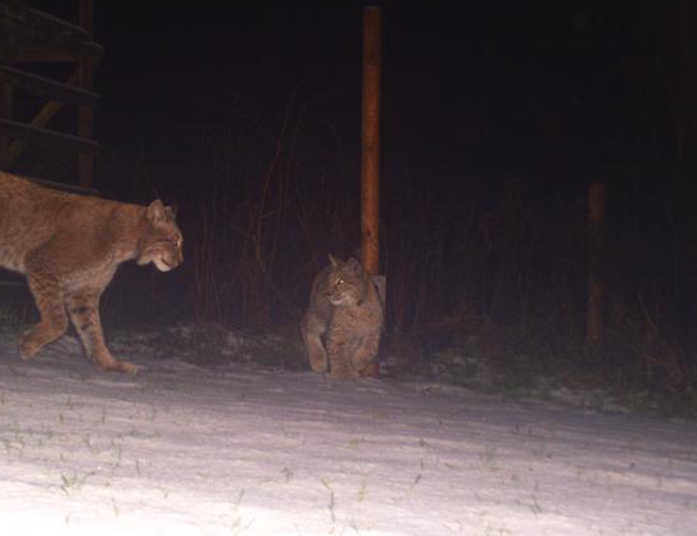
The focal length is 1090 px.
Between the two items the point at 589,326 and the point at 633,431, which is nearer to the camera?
the point at 633,431

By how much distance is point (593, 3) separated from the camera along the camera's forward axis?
1294 cm

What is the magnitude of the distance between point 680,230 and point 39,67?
883 centimetres

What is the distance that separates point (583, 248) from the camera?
32.3 feet

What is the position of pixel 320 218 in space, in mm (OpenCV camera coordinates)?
(-263, -459, 10125)

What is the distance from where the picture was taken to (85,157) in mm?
9060

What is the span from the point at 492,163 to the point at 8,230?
932 cm

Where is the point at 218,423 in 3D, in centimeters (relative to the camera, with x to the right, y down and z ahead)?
(-53, 63, 441)

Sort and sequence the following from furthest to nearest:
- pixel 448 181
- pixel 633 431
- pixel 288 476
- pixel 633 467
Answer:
pixel 448 181
pixel 633 431
pixel 633 467
pixel 288 476

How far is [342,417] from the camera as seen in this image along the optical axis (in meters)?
5.10

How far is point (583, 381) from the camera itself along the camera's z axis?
27.5ft

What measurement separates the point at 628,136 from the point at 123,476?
9.68 m

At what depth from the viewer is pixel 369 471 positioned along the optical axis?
3.58 meters

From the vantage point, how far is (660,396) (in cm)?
793

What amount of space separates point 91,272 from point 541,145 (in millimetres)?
8778

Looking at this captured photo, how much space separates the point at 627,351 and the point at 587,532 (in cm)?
643

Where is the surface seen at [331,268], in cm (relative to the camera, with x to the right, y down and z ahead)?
(-12, 0, 797)

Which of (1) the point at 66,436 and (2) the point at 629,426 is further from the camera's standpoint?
(2) the point at 629,426

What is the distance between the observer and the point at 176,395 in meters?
5.45

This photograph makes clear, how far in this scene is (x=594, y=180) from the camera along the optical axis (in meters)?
12.9

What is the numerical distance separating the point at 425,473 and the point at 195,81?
1392 cm

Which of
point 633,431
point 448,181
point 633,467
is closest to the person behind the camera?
point 633,467

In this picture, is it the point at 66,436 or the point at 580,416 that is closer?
the point at 66,436
